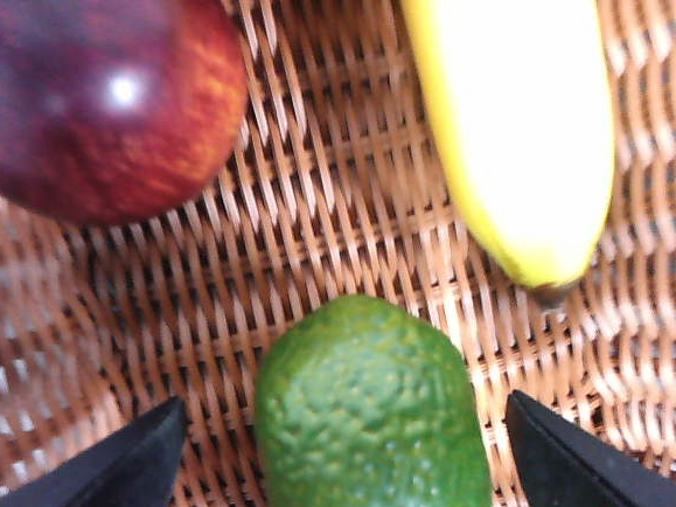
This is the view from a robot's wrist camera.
### Between the claim that the banana is further left than the red-yellow apple and the claim that the red-yellow apple is further left than the banana, which is correct, the first claim or the second claim?
A. the first claim B. the second claim
B

### From the camera's view, which side of the red-yellow apple should you push, right or left, to slide it toward the avocado?
A. right B. left
B

### If a cloth were dragged sideways across the view toward the right, which would be the final one it met, the avocado or the banana?
A. the avocado B. the banana
B

